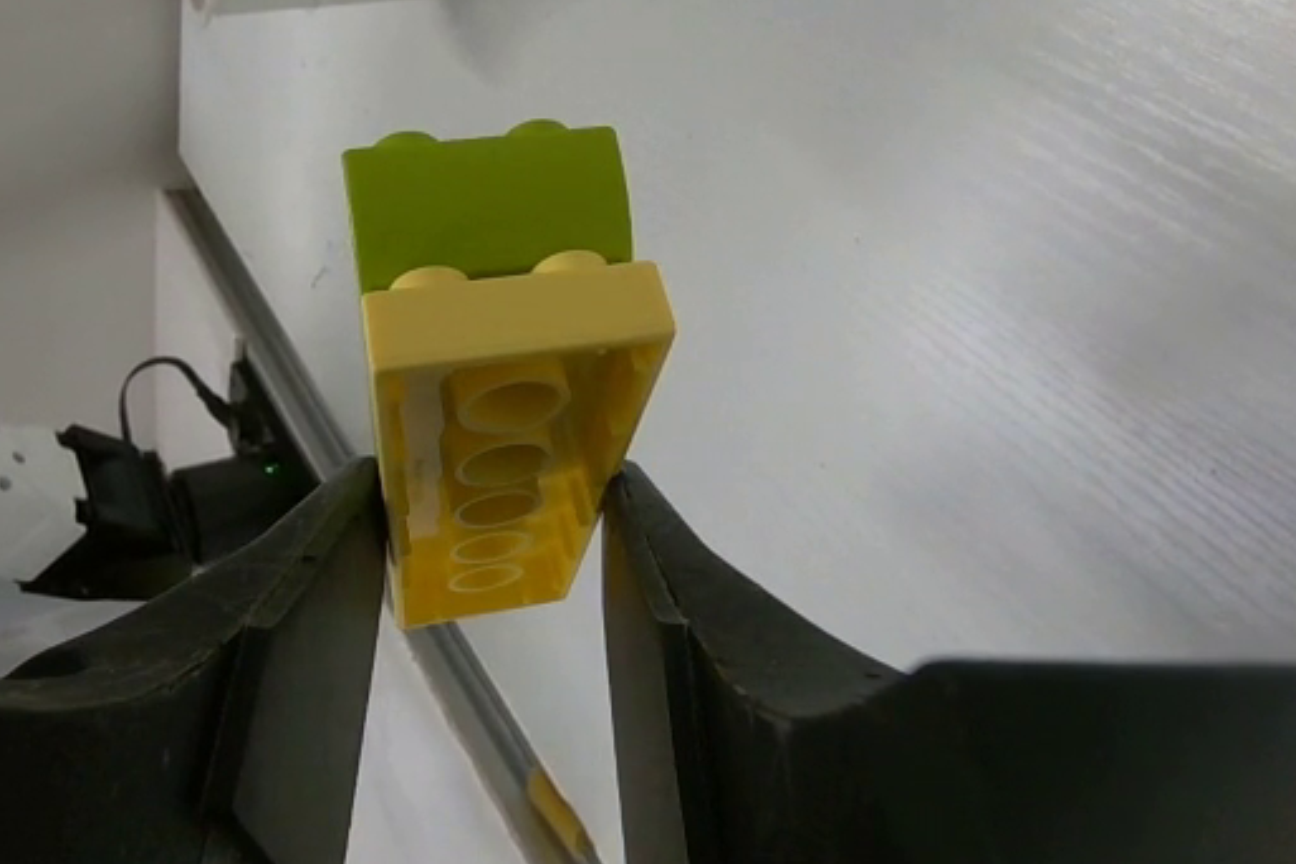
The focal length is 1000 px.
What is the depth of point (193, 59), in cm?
65.9
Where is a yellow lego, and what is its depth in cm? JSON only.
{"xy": [506, 418], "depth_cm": 10.9}
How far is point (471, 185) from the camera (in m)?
0.11
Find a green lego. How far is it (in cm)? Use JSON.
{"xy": [486, 205], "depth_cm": 10.9}
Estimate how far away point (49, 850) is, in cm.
5.2
